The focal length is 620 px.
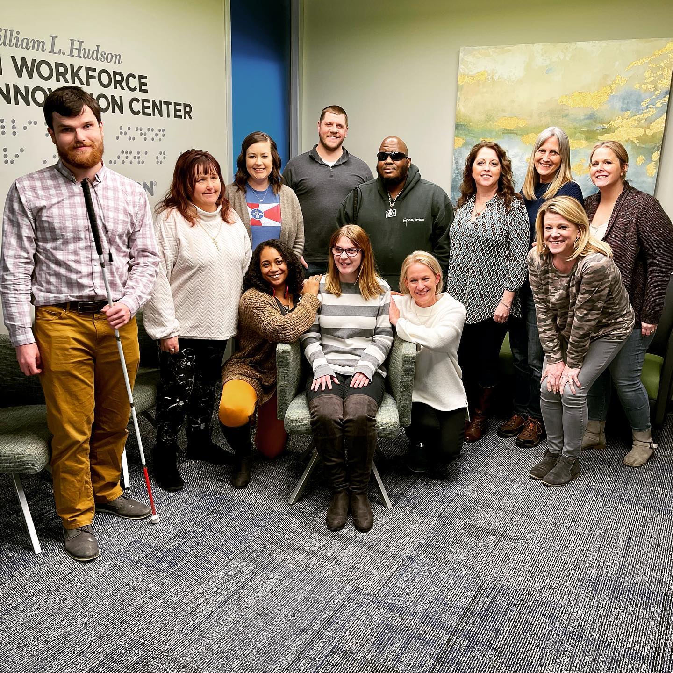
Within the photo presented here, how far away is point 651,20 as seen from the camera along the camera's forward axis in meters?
4.05

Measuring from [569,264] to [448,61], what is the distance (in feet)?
8.32

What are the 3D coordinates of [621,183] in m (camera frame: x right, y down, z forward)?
(1.40, -0.75, 3.05)

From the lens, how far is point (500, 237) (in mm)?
3211

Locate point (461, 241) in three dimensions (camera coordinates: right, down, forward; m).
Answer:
(0.67, -0.50, 3.31)

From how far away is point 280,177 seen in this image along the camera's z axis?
3.31 meters

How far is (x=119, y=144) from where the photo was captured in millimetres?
3570

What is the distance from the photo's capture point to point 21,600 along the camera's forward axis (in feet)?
6.99

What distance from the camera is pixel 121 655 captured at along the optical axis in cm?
190

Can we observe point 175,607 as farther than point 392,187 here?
No

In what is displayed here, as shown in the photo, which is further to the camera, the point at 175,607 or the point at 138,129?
the point at 138,129

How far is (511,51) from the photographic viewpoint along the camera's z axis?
4.39 meters

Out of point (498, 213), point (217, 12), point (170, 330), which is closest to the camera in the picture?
point (170, 330)

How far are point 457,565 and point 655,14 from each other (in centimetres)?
376

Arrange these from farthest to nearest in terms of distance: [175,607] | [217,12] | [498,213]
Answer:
1. [217,12]
2. [498,213]
3. [175,607]

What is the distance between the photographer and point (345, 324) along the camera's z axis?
290 cm

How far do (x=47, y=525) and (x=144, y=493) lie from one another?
1.41 ft

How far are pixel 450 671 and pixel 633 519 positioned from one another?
1294 mm

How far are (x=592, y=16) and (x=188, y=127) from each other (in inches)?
110

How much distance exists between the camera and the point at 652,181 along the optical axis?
417 centimetres

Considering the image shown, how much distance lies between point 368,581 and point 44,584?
3.81 feet

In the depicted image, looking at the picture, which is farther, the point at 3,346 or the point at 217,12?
the point at 217,12

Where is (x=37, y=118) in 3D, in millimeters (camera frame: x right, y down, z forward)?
(-1495, -1091, 3107)
